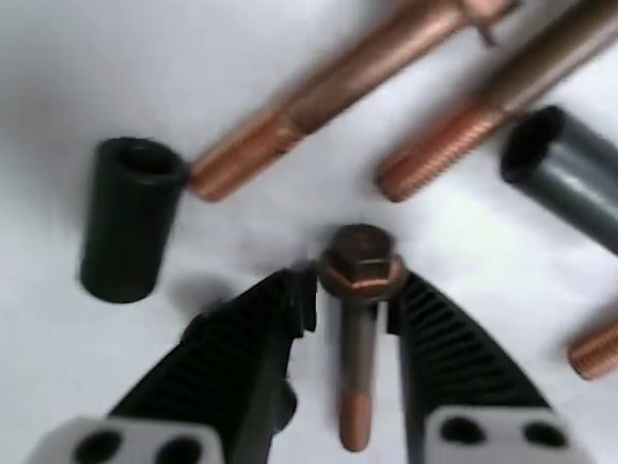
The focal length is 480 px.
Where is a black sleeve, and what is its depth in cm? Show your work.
Pixel: (128, 219)
Edge pixels: (121, 303), (145, 139)
Size in the image = √((145 − 121)² + (303 − 139)²) = 166 px
Actual size ≈ 3.5 cm
Depth = focal length × actual size / size in the image = 480 × 3.5 / 166 = 10.1 cm
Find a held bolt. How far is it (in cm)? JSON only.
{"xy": [358, 367], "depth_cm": 11.7}
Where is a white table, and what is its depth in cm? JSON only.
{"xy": [214, 36], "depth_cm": 8.9}
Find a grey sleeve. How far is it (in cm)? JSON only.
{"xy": [599, 197], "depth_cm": 8.0}
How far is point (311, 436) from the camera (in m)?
0.14
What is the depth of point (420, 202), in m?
0.10
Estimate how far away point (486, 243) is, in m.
0.10
